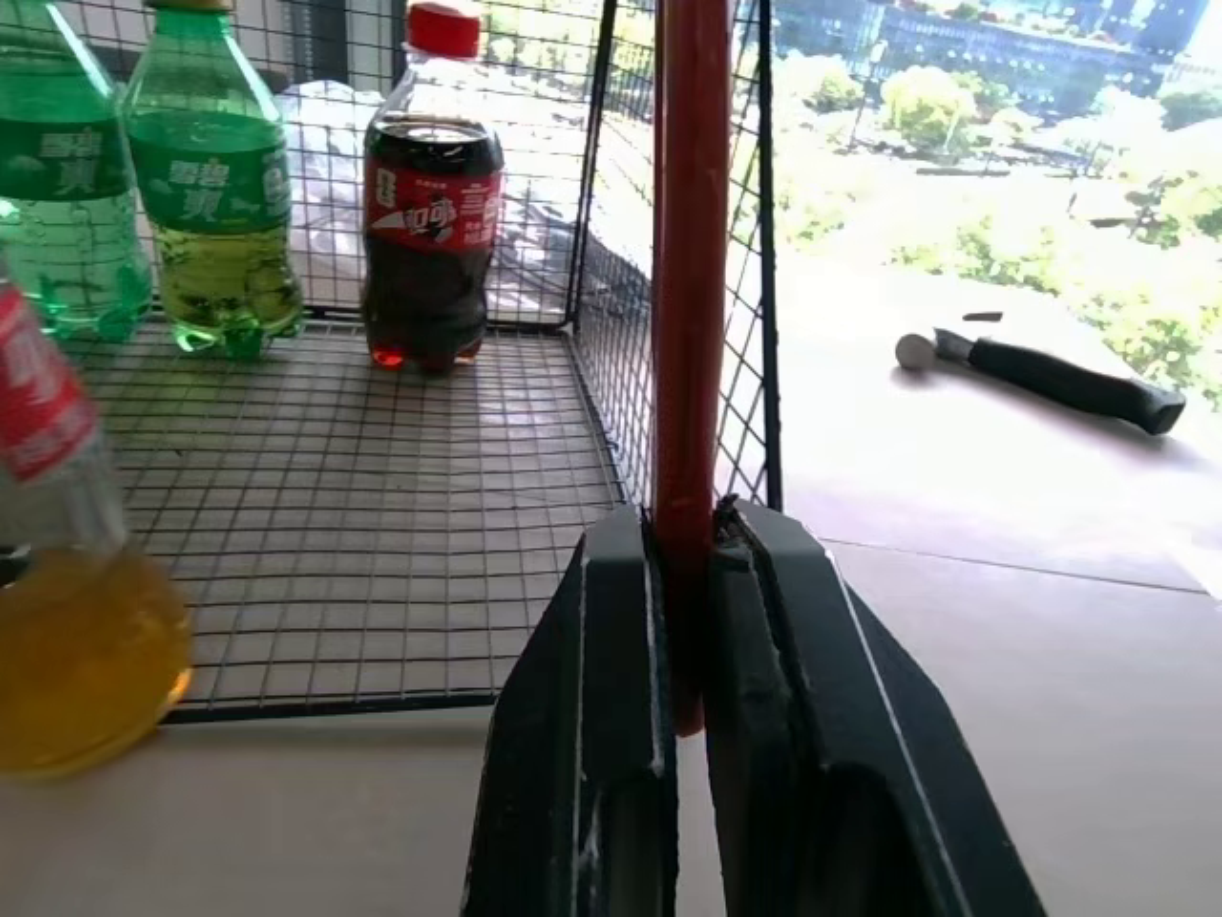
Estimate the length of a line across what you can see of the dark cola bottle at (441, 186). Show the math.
Actual size: about 5.7 cm
Edge pixels: (365, 185), (498, 187)
Size in the image = sqrt((498 - 365)^2 + (187 - 185)^2) = 133 px
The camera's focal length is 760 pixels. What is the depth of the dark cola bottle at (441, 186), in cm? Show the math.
Distance from the camera = focal length * actual size / size in the image = 760 * 5.7 / 133 = 32.6 cm
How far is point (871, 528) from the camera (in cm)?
34.3
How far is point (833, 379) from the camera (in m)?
0.47
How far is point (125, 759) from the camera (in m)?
0.19
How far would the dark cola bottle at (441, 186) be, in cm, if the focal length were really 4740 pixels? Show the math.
Distance from the camera = focal length * actual size / size in the image = 4740 * 5.7 / 133 = 203.1 cm
